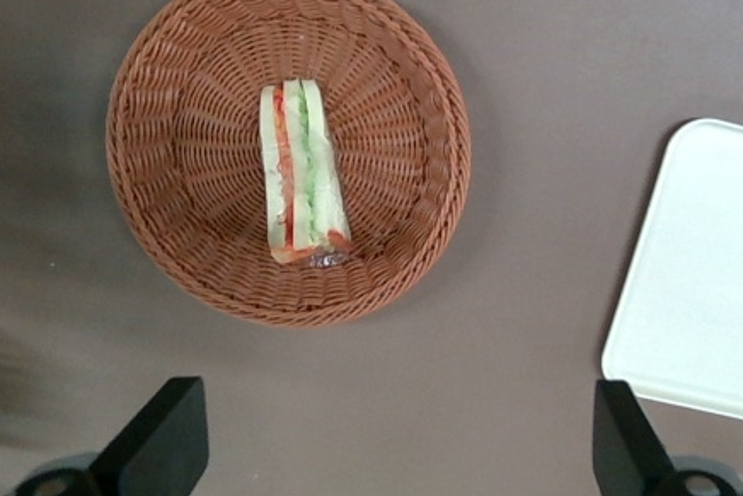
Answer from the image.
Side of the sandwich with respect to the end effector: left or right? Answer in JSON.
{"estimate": "left"}
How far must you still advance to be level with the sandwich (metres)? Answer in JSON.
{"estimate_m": 0.334}
